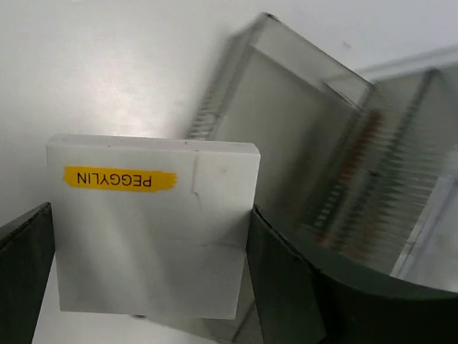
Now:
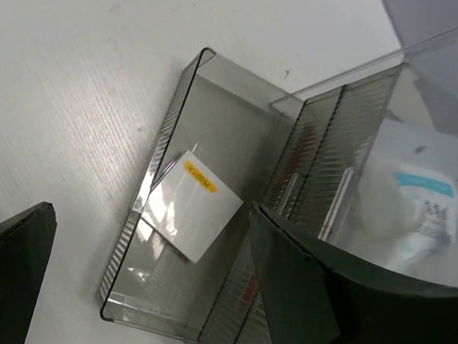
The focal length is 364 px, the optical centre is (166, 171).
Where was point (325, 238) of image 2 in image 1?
[412, 261]
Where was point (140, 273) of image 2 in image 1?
hidden
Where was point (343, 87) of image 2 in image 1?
[430, 71]
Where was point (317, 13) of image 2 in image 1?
out of view
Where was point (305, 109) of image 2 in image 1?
[374, 94]
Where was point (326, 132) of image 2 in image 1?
[404, 123]
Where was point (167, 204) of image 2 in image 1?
hidden
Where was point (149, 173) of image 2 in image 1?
hidden
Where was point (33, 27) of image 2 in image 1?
out of view
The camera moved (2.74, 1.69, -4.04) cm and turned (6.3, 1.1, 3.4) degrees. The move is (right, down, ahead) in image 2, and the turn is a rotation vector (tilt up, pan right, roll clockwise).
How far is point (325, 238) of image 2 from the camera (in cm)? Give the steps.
Same point in image 1: (412, 261)
Lens distortion: small
With the camera's turn undone = (412, 261) rotated by (-6.3, -1.1, -3.4) degrees = (416, 288)
Parallax in x = 416 - 325 = 91 px
Pixels from centre = 416 - 166 = 250 px
Depth = (focal length × move right - pixels from centre × move ahead) / parallax = (364 × 2.74 - 250 × (-4.04)) / 91 = (997.36 - (-1010)) / 91 = 2007.36 / 91 = 22.1 cm
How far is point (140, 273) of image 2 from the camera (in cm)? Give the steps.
Same point in image 1: hidden, so can't triangulate
Depth ≈ 34.2 cm
